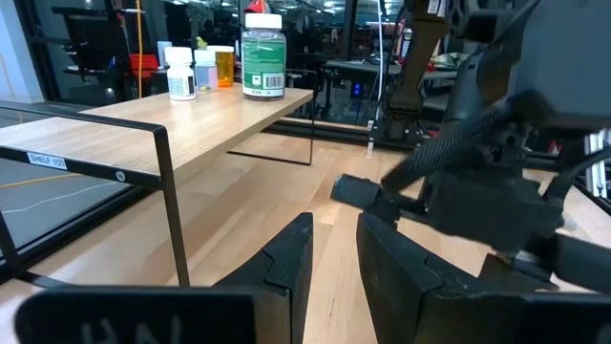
To touch the white bottle at pixel (179, 55), the robot must shift its gripper 0.19 metres left, 0.06 metres up and 0.36 metres forward.
The white cap at pixel (260, 20) sits 0.44 metres from the gripper's fingertips.
